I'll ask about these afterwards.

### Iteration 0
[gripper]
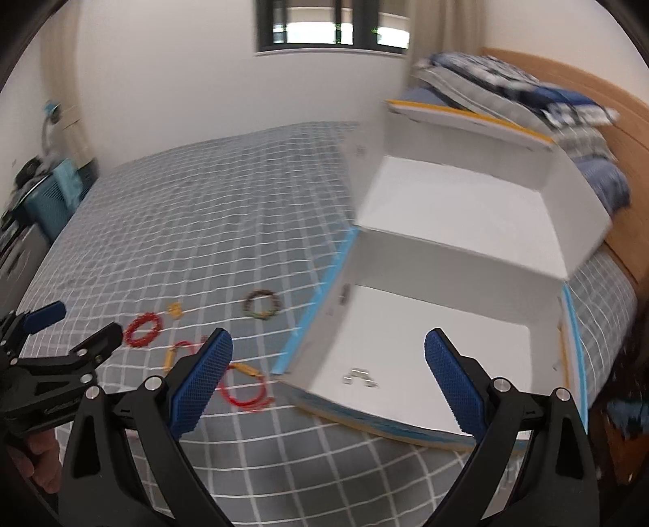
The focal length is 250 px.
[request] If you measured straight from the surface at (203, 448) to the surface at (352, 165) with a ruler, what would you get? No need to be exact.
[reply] about 40 cm
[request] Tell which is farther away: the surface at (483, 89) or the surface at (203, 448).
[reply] the surface at (483, 89)
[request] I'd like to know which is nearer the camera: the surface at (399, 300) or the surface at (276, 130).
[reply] the surface at (399, 300)

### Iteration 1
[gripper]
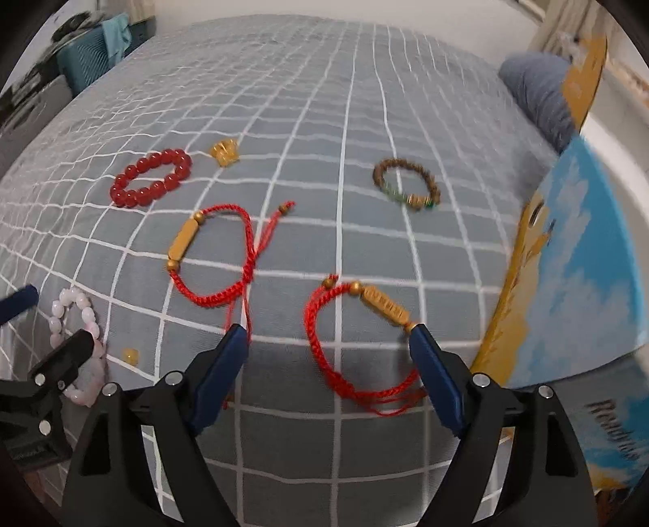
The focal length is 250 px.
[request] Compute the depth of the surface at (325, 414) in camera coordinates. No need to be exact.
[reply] about 10 cm
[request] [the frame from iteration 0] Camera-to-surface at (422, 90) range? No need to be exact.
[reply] about 72 cm
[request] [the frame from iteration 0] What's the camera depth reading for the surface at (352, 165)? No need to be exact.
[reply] about 29 cm
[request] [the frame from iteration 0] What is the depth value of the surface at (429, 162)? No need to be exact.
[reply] about 43 cm
